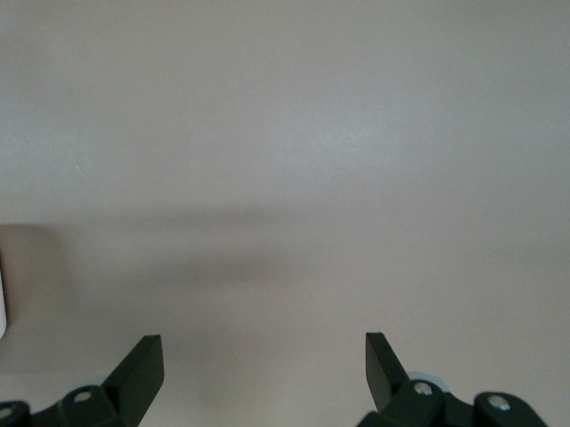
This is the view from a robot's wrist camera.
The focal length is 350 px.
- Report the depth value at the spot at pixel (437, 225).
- 55.3 centimeters
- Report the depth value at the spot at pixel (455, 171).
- 54.1 centimeters
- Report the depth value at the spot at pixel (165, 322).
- 57.6 centimeters
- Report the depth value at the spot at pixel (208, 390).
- 59.3 centimeters
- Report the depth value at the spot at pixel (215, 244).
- 55.7 centimeters
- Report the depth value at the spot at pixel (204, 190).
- 54.5 centimeters
